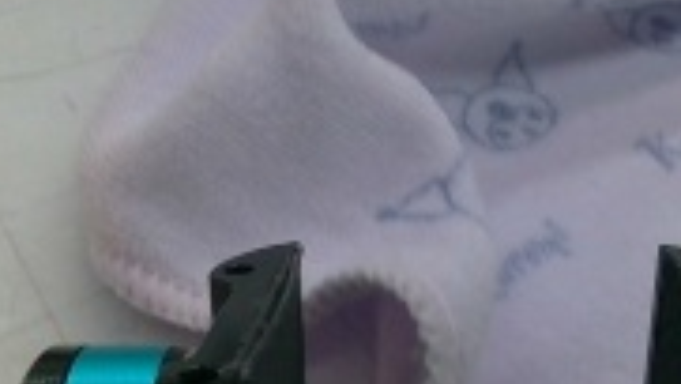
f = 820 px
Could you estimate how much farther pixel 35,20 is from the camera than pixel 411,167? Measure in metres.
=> approx. 0.064 m
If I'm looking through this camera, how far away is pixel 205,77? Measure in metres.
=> approx. 0.121 m
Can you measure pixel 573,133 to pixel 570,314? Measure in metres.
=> approx. 0.047 m
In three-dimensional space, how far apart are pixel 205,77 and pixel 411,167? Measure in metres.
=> approx. 0.033 m
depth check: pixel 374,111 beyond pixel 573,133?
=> nope
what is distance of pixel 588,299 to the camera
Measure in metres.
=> approx. 0.122 m
